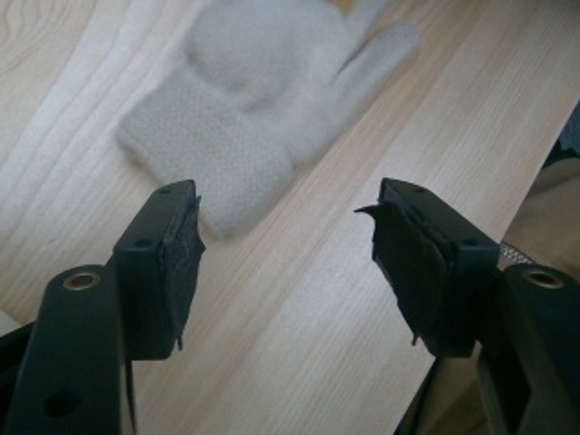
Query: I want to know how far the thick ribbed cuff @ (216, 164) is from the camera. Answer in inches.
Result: 7.3in
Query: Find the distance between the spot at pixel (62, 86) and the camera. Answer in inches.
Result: 7.5in
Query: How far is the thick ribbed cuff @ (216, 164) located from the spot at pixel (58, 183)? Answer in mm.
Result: 77mm
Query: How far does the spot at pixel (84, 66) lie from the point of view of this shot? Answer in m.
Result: 0.193m
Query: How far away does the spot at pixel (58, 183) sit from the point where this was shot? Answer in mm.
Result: 181mm
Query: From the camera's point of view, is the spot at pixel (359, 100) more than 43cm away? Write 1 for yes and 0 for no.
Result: 0
